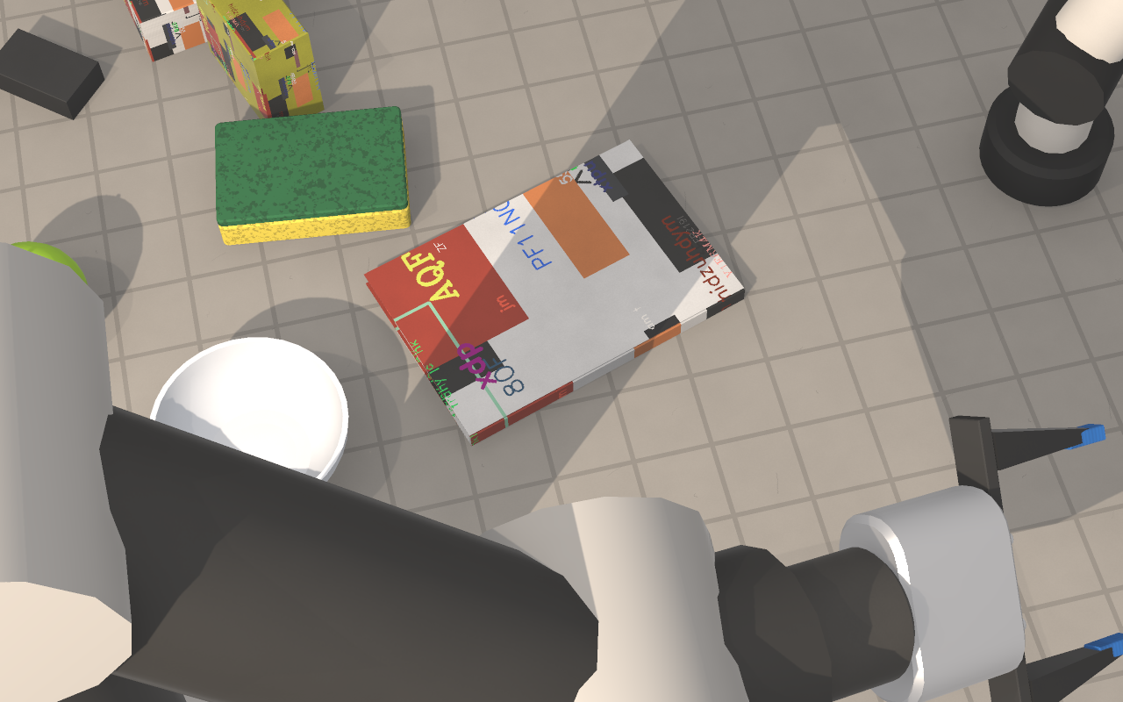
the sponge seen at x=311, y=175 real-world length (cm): 10.9
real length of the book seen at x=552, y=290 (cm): 17.8
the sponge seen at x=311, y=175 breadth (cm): 7.4
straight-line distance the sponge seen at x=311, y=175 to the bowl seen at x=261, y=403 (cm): 14.0
